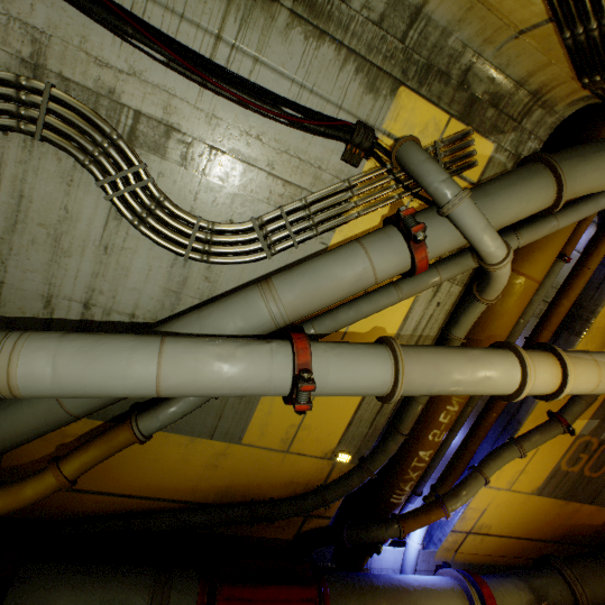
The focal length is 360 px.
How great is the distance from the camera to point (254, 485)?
496cm

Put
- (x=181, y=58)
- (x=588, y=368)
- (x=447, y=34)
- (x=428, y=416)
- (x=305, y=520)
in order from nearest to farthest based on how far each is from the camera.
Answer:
1. (x=181, y=58)
2. (x=447, y=34)
3. (x=588, y=368)
4. (x=428, y=416)
5. (x=305, y=520)

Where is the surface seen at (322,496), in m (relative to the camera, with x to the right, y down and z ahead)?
(0.28, 2.66, 4.92)

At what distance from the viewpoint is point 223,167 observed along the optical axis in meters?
3.44

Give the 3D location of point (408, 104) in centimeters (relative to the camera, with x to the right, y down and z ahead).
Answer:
(106, -199, 357)

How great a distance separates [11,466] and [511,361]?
5.52m

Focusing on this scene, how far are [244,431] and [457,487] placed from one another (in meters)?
3.25

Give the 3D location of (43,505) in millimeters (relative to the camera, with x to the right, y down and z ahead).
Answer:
(-3075, 2412, 4373)

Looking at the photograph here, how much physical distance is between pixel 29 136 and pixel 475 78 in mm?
4149

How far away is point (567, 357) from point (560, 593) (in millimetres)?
4819

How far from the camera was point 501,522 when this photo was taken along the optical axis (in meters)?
6.57

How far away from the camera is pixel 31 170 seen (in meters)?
3.14

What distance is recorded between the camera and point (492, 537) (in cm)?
668

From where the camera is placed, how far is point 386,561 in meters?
6.10

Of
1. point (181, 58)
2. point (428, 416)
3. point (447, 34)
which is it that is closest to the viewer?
point (181, 58)

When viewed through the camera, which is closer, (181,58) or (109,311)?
(181,58)

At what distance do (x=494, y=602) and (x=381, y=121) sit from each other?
22.6ft

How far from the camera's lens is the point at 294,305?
329 centimetres

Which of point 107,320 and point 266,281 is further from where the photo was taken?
point 107,320

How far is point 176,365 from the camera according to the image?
9.14 feet

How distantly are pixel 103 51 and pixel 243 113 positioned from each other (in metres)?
1.16

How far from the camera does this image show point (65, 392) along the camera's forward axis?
2.65 metres
